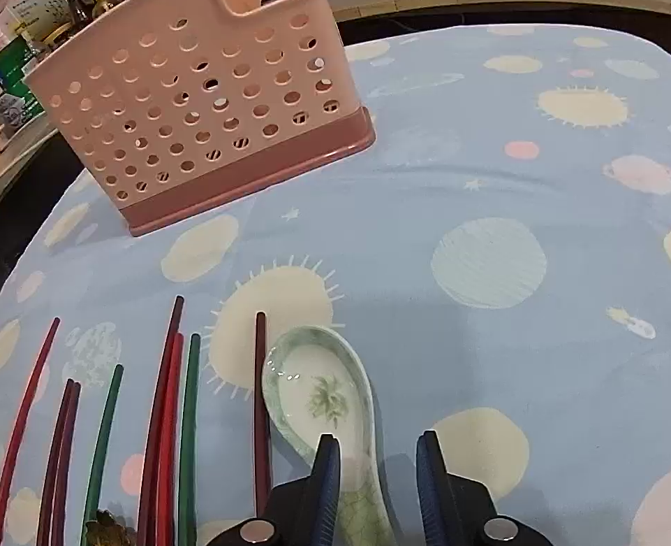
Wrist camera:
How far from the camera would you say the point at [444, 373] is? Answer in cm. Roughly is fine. About 14 cm.
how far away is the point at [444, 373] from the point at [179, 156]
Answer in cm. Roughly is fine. About 21 cm.
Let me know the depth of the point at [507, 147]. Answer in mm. About 221 mm.
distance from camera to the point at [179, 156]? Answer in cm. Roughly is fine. About 26 cm.
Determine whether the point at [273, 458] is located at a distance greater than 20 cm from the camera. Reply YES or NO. NO.
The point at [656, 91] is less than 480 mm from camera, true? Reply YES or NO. YES.
